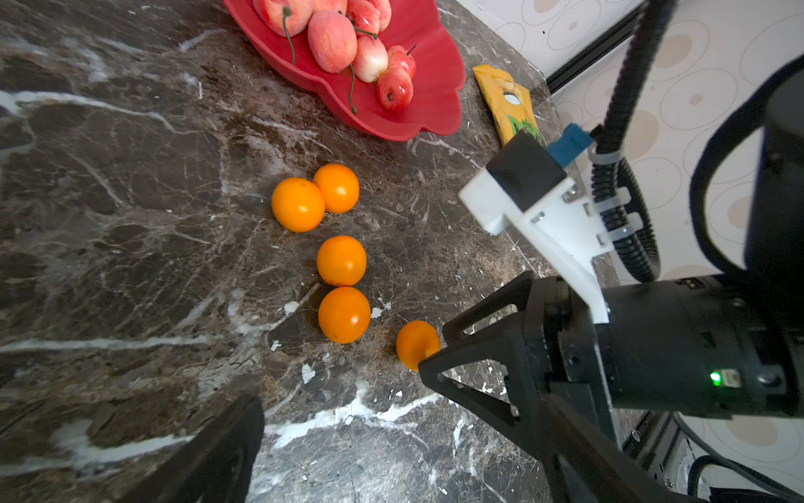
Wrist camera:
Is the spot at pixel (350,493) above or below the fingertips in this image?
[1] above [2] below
2

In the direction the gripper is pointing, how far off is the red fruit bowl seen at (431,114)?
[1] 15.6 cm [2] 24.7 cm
2

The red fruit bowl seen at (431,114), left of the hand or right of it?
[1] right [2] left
1

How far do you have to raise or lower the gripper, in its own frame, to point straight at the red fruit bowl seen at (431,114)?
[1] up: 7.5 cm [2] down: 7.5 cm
1

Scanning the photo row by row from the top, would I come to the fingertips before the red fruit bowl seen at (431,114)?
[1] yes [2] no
2

